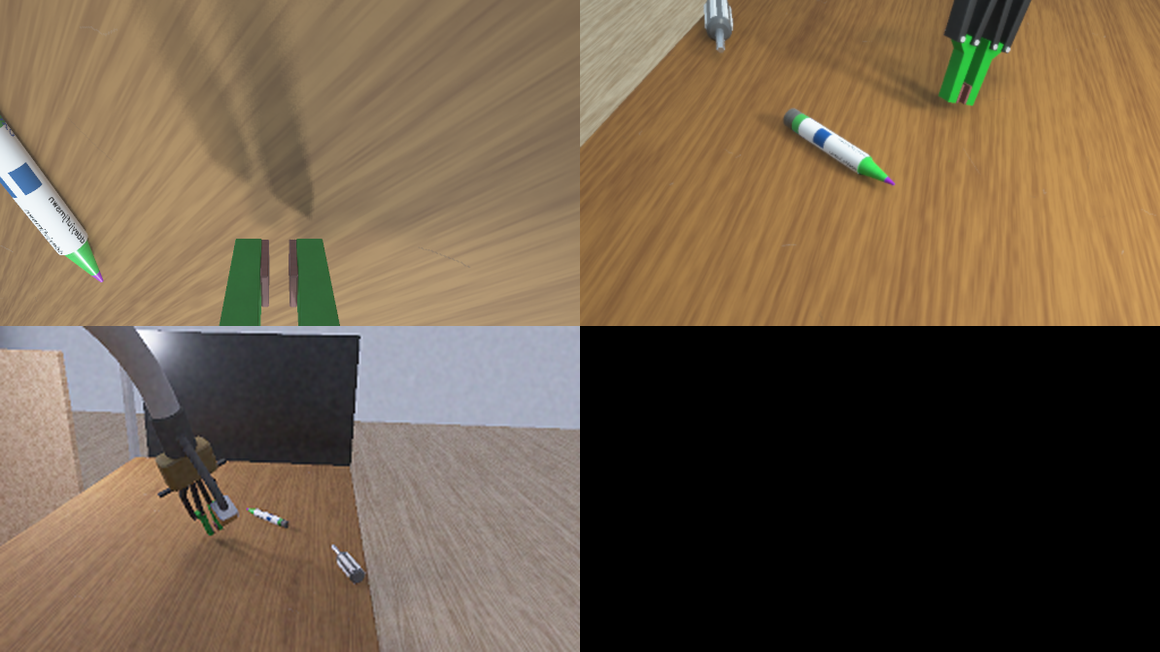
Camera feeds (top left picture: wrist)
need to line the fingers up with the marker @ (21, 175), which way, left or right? left
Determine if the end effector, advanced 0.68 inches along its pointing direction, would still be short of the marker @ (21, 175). yes
